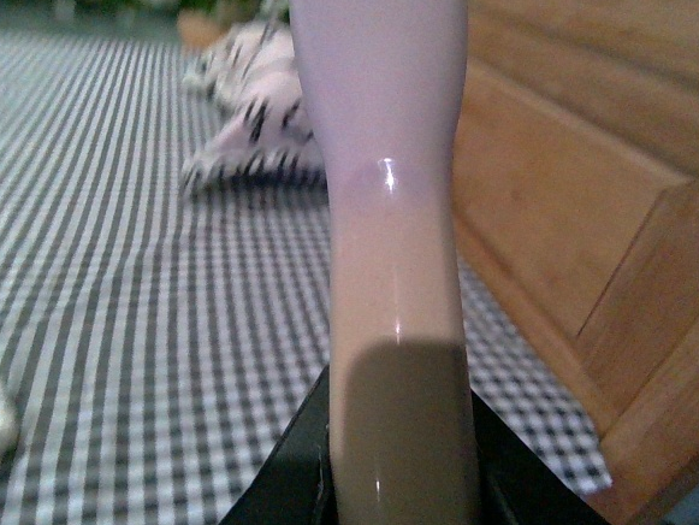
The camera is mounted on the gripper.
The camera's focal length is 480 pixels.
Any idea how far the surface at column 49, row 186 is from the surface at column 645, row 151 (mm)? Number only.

689

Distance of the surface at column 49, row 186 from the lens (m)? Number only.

0.625

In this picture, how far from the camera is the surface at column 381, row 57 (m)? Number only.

0.096

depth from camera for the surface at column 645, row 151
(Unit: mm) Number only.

435

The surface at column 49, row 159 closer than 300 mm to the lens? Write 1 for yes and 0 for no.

0

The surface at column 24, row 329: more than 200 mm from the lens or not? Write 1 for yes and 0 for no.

1

